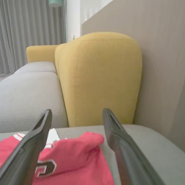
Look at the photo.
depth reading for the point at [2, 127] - 487 mm
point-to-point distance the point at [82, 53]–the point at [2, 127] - 454 mm
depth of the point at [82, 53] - 473 mm
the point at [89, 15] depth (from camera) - 1626 mm
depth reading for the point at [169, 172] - 279 mm
